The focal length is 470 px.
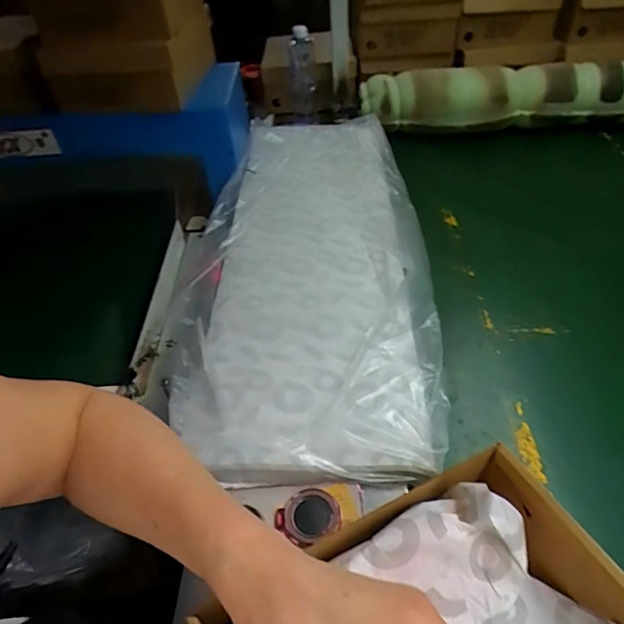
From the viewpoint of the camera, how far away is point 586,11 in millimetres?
1130

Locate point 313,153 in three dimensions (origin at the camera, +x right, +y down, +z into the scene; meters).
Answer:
(0.003, -0.359, 1.073)

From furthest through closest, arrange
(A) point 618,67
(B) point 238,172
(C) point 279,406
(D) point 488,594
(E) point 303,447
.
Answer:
(A) point 618,67 → (B) point 238,172 → (C) point 279,406 → (E) point 303,447 → (D) point 488,594

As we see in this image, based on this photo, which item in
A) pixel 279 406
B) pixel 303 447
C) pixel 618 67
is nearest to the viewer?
pixel 303 447

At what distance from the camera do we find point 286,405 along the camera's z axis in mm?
588

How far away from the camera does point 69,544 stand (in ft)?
2.880

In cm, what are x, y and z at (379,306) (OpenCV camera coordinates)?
(9.8, -0.8, 69.0)

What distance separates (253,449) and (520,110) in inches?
42.47

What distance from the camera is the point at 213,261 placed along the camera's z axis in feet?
2.604

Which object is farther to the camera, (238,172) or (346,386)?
(238,172)

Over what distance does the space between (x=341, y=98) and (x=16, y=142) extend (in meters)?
0.790

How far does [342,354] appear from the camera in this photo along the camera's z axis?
2.081ft

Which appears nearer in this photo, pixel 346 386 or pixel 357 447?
pixel 357 447

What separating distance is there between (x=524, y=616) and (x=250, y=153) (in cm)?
97.7

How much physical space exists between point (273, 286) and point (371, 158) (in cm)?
47.2

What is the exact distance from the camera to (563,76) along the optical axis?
113.5 centimetres

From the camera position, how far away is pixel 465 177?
1.111 metres

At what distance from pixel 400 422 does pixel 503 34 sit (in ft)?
3.912

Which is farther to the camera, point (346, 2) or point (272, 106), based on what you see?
point (272, 106)

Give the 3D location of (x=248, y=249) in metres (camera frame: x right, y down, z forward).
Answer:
(-0.113, -0.112, 0.840)

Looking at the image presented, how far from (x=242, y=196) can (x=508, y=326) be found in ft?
1.833

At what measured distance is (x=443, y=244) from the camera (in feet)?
2.879

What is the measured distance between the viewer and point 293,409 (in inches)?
22.92
